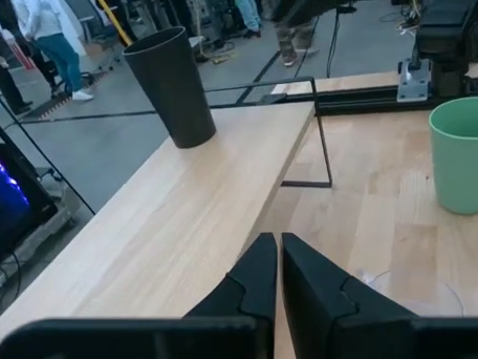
Input: Within the frame, could more equal-width items be lined up side by side to the right of the green cup at (476, 123) than to its left?
Output: No
Input: The arm sets a ruler down so it separates the black tumbler at (158, 56) from the green cup at (476, 123). Which side of the ruler is the black tumbler at (158, 56) on in the image, right or left?
Output: Left
Input: To centre the black tumbler at (158, 56) by trimming the frame, which side should I trim, left or right?
Output: Right
